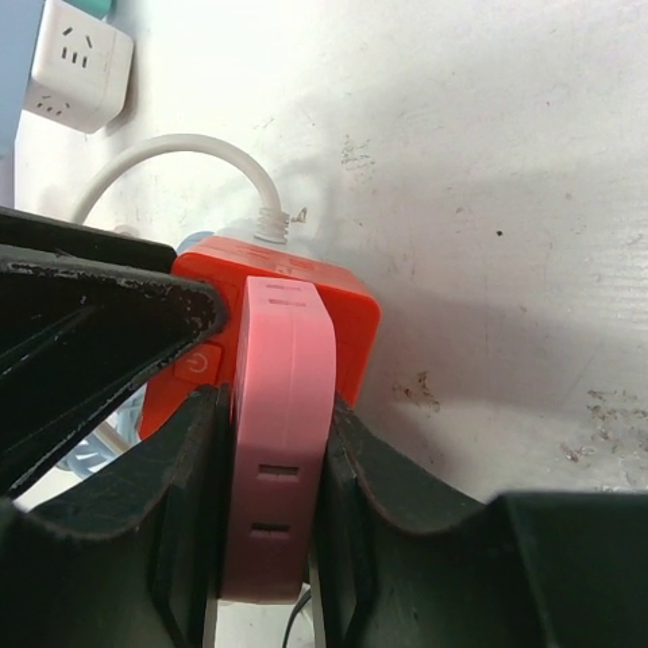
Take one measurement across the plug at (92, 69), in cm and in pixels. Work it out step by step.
Actual size ≈ 5.8 cm
Edges: (34, 58), (128, 77)
Size in the image = √((128 − 34)² + (77 − 58)²) = 96 px
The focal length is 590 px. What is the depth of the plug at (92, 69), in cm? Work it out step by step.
Depth = focal length × actual size ÷ size in the image = 590 × 5.8 ÷ 96 = 35.6 cm
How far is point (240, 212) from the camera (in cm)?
29.5
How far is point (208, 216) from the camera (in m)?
0.32
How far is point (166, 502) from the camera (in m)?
0.08
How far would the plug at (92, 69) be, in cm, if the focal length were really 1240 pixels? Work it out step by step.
Depth = focal length × actual size ÷ size in the image = 1240 × 5.8 ÷ 96 = 74.9 cm
